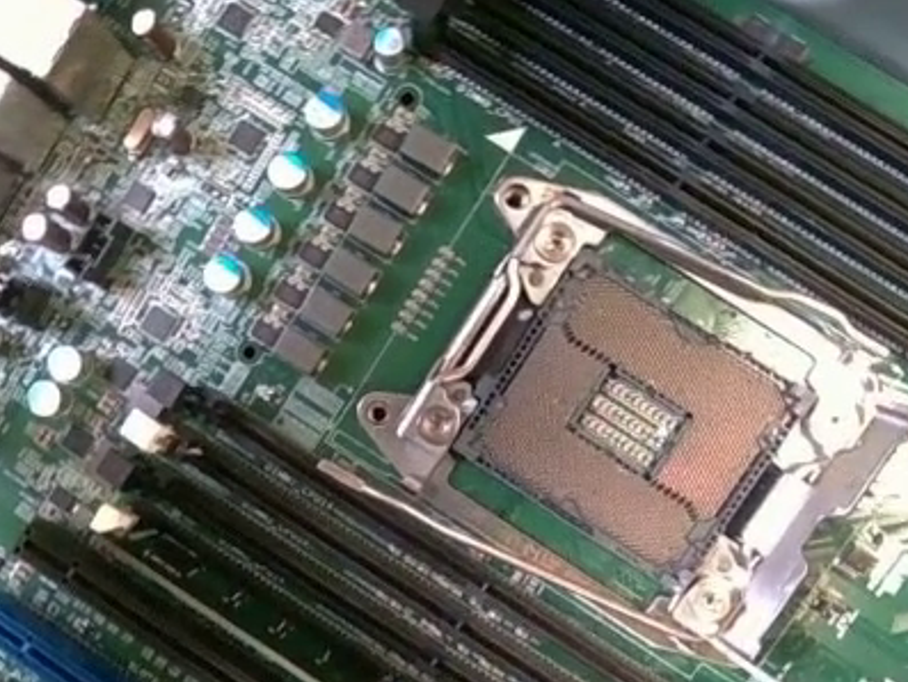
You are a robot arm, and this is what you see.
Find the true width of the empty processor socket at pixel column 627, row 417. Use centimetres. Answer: It measures about 5.9 cm.
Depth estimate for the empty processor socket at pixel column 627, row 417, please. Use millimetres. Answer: 199 mm from the camera.
